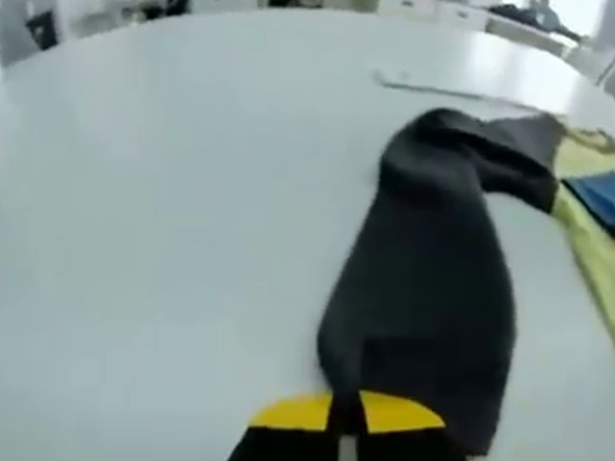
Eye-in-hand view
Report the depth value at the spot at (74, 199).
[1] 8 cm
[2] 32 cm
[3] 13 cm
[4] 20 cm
[4]

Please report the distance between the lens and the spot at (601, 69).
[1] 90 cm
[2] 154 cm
[2]

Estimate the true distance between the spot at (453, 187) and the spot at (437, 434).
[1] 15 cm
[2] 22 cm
[1]

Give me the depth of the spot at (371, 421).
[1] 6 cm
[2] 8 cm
[2]

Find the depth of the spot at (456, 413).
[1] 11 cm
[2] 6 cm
[1]

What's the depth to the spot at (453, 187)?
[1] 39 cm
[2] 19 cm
[2]

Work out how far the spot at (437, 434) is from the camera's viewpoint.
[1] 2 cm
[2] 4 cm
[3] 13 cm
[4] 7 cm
[4]

